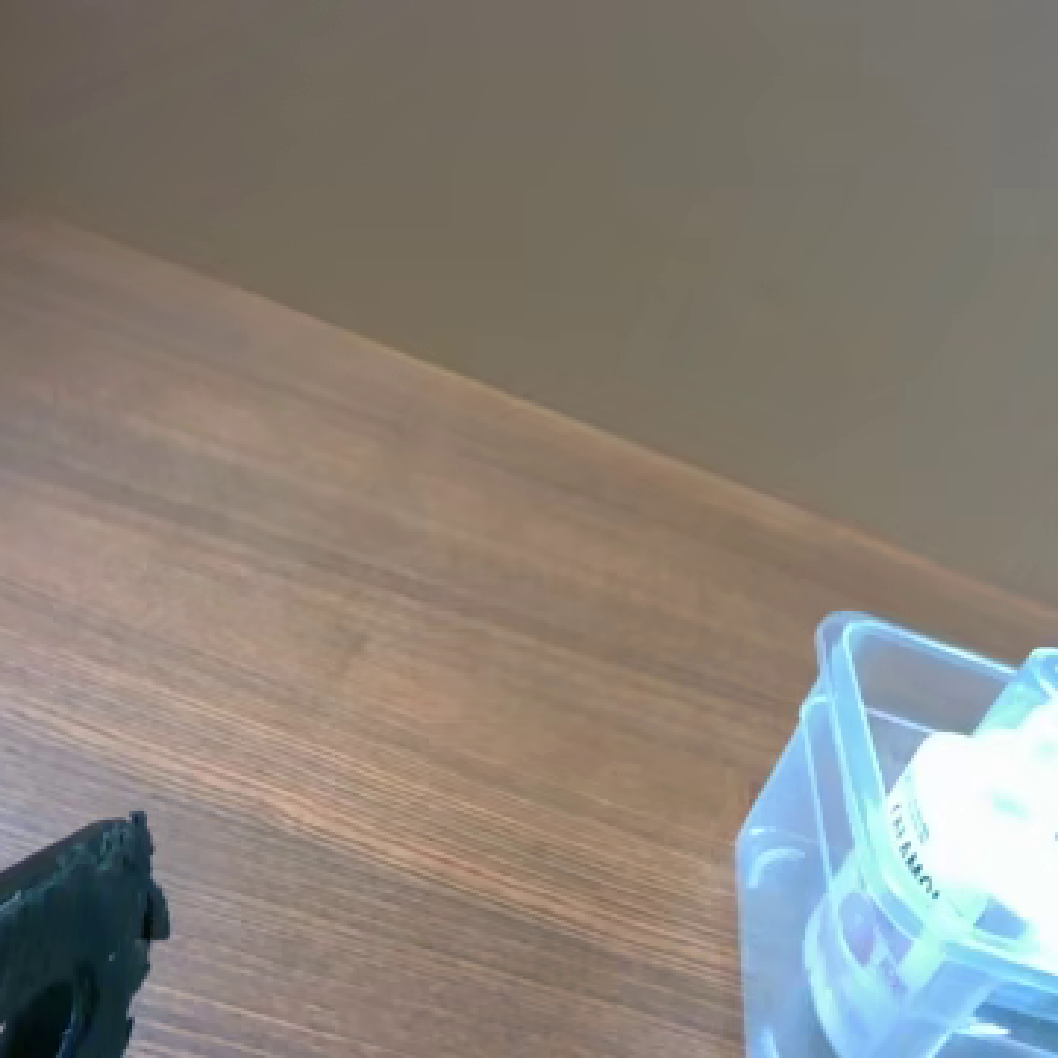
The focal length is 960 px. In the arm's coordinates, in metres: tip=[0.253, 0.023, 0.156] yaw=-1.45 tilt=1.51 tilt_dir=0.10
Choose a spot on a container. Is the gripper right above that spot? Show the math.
Container: pixel (974, 985)
Spot straight below the gripper: below the picture
Error right in the picture ~ 0.118 m
Error up in the picture ~ 0.068 m
Picture right, in the arm's axes = (cos(yaw), sin(yaw)) = (cos(-1.45), sin(-1.45)) = (0.121, -0.993)
Picture up, in the arm's axes = (-sin(yaw), cos(yaw)) = (0.993, 0.121)
Move = error right * picture right + error up * picture up = 0.118 * (0.121, -0.993) + 0.068 * (0.993, 0.121) = (0.082, -0.109) m
Goal = tip + move = (0.253, 0.023) + (0.082, -0.109) = (0.335, -0.086) m
Distance to move = sqrt(0.082**2 + (-0.109)**2) = 0.136 m
Lined up (within 0.02 m)? 0.136 >= 0.02, so no
